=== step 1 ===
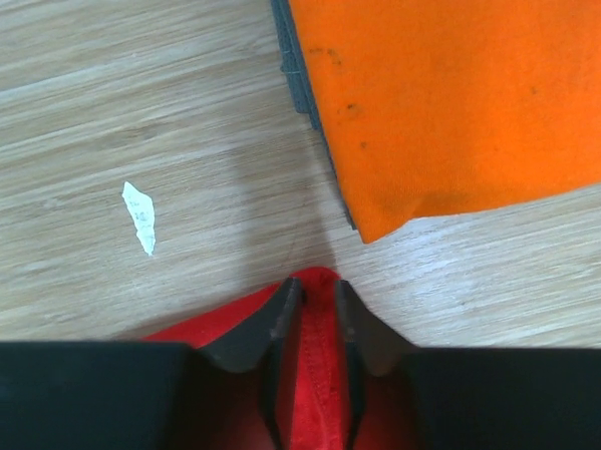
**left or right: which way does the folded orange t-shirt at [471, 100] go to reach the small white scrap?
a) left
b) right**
a

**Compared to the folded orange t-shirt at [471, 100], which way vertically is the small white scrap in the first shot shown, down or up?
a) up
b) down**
b

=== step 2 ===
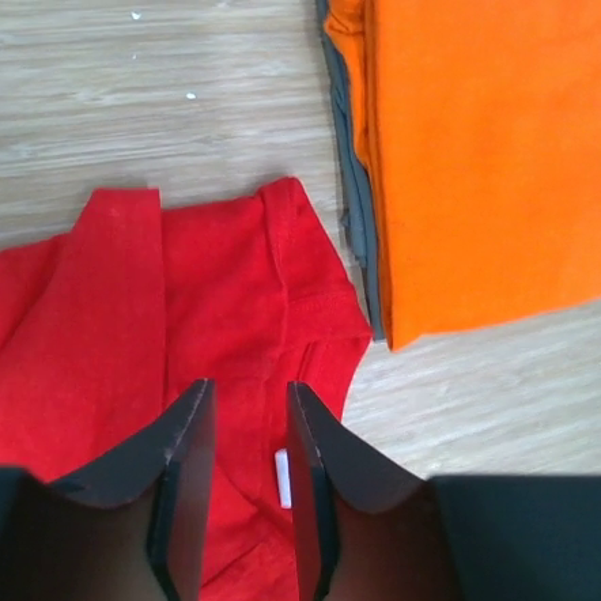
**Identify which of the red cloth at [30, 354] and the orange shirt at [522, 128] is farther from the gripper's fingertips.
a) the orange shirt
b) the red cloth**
a

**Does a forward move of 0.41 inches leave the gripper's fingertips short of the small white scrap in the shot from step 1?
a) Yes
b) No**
a

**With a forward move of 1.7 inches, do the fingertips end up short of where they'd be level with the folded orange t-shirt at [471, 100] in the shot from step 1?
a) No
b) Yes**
a

